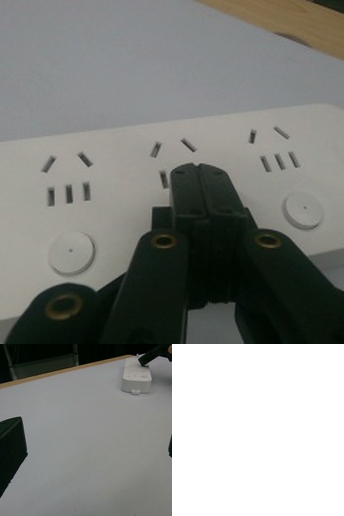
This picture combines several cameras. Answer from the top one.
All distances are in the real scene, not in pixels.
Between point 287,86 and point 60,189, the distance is six inches.
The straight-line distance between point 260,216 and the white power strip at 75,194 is three inches.
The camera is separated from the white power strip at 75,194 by four inches.
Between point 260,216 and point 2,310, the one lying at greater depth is point 260,216.
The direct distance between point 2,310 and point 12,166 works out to two inches.
